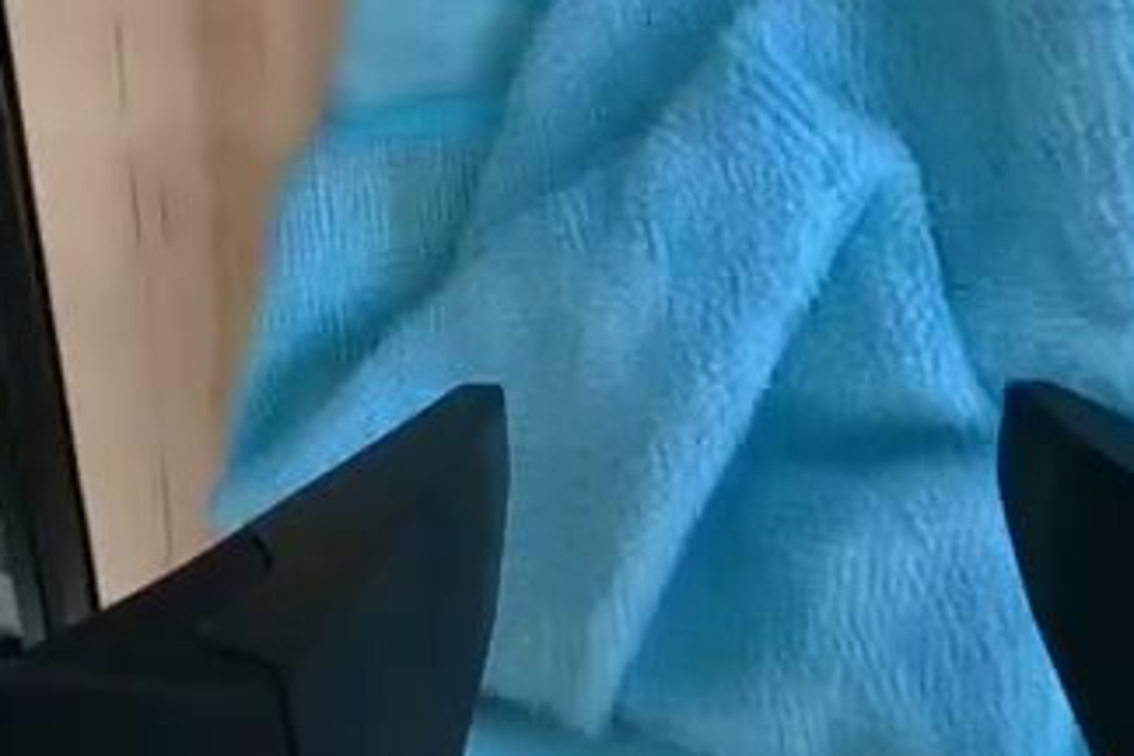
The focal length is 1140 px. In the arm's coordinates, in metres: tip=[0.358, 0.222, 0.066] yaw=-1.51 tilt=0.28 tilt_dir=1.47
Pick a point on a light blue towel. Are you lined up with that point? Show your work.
Light blue towel: at (785, 180)
Where the gripper would land: (839, 278)
Error right in the image ≈ -0.007 m
Error up in the image ≈ 0.013 m
Image right, in the arm's axes = (cos(yaw), sin(yaw)) = (cos(-1.51), sin(-1.51)) = (0.061, -0.998)
Image up, in the arm's axes = (-sin(yaw), cos(yaw)) = (0.998, 0.061)
Move = error right · image right + error up · image up = -0.007 · (0.061, -0.998) + 0.013 · (0.998, 0.061) = (0.013, 0.008) m
New position = tip + move = (0.358, 0.222) + (0.013, 0.008) = (0.371, 0.230) m
Distance to move = √(0.013² + 0.008²) = 0.015 m
Lined up (within 0.02 m)? 0.015 < 0.02, so yes
